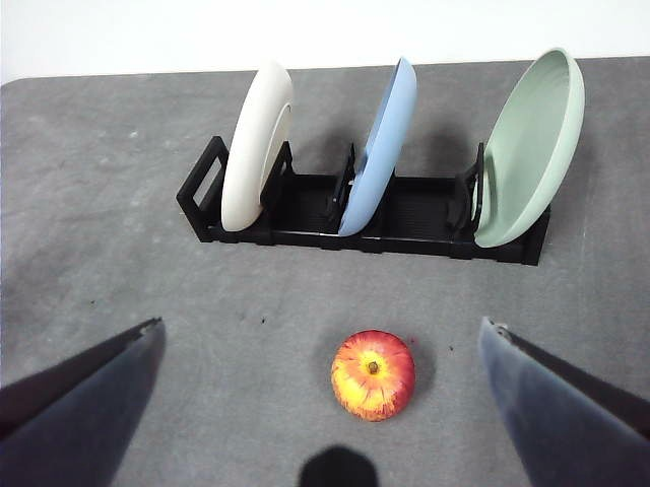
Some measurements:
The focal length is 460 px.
Question: Give me the fingertip distance to the apple. Measure in inches. Number only.
Answer: 10.0

